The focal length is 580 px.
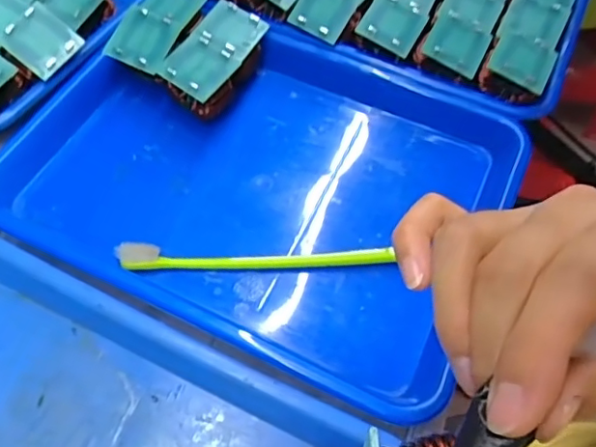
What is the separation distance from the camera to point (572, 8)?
473mm

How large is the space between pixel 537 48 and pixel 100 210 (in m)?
0.350

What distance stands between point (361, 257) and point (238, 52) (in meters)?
0.181

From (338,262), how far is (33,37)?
0.282 m

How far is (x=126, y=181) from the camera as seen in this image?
0.414m

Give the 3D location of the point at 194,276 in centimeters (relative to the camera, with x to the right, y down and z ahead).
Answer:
(-6.8, 3.5, 37.7)

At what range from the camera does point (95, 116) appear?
0.440 metres

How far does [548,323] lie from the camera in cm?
13.9

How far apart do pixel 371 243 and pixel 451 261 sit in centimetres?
23.5

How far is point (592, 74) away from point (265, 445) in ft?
4.266

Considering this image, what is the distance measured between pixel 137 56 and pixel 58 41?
65mm

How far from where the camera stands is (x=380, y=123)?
45.9 centimetres

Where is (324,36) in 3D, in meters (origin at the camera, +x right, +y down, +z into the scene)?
(0.021, -0.149, 0.460)

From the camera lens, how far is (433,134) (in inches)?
17.67

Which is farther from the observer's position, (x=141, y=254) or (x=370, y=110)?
(x=370, y=110)

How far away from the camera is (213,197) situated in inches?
16.24

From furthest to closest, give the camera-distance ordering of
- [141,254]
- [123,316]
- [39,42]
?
[39,42], [141,254], [123,316]

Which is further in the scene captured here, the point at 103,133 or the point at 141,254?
the point at 103,133

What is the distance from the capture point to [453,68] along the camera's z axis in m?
0.443

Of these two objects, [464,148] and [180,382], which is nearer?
[180,382]

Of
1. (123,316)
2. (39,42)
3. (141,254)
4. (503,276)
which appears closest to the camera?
(503,276)

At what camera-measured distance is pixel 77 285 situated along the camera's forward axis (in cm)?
33.6

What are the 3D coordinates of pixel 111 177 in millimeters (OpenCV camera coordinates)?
(-135, -34, 415)
